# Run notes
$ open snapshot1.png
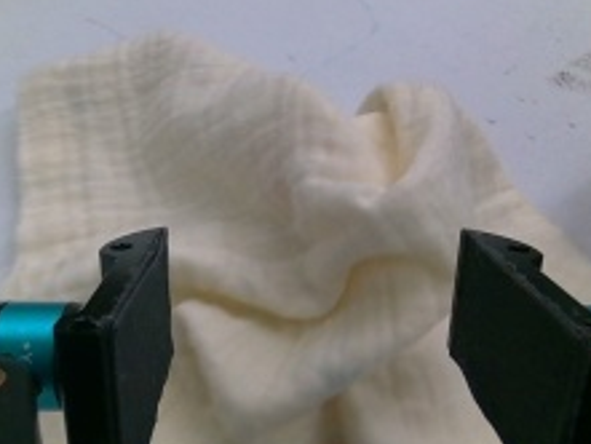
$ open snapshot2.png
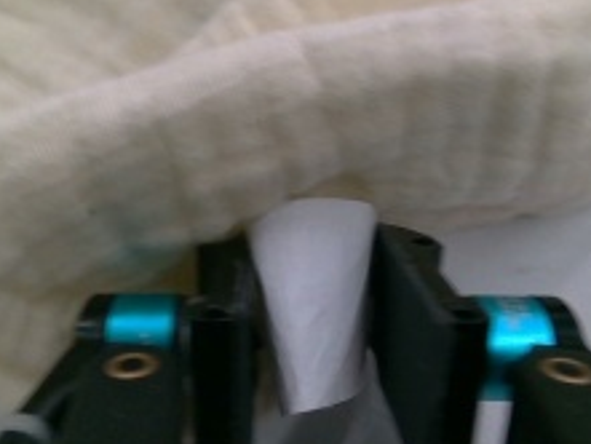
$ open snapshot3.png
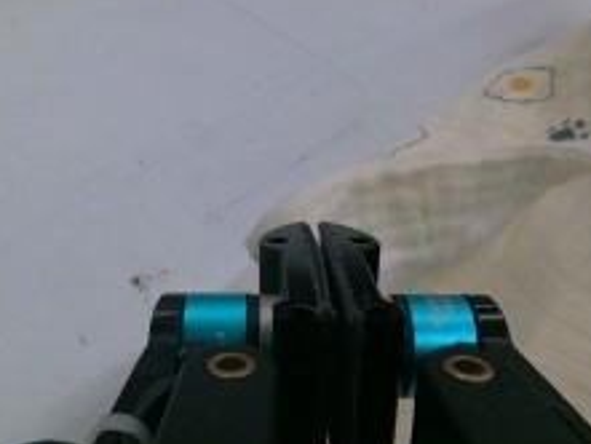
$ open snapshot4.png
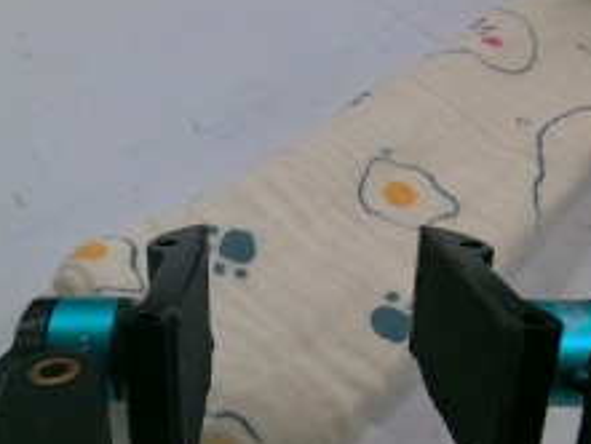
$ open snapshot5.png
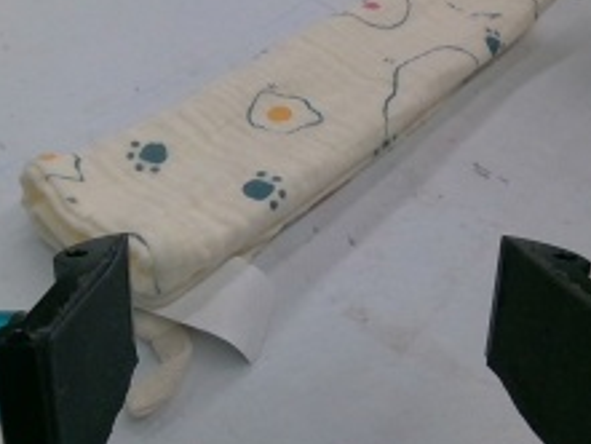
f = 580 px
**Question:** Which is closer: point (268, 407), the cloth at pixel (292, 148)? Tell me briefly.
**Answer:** Point (268, 407) is the nearer one.

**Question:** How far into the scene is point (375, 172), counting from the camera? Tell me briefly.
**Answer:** Approximately 0.247 m.

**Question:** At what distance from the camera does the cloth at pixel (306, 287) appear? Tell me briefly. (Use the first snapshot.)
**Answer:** It's about 0.160 m away.

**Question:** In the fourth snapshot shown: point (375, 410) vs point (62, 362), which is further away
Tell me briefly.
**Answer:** Farther: point (375, 410)

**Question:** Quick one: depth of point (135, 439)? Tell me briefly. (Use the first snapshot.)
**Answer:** That's 0.074 m.

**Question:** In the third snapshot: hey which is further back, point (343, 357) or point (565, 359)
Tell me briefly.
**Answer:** It would be point (565, 359).

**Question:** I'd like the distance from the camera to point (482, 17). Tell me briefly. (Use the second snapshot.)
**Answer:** 0.088 m.

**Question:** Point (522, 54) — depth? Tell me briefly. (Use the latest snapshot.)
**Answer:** That's 0.323 m.

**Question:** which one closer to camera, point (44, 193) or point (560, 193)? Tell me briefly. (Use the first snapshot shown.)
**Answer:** Point (44, 193) is closer to the camera.

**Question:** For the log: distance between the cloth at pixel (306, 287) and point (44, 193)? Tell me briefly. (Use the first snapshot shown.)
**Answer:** Best guess: 0.104 m.

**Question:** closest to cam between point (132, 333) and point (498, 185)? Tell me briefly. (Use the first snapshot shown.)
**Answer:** Going with point (132, 333).

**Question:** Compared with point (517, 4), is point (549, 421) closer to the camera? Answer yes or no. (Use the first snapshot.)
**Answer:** yes

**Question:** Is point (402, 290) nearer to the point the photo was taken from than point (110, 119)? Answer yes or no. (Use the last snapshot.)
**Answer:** yes

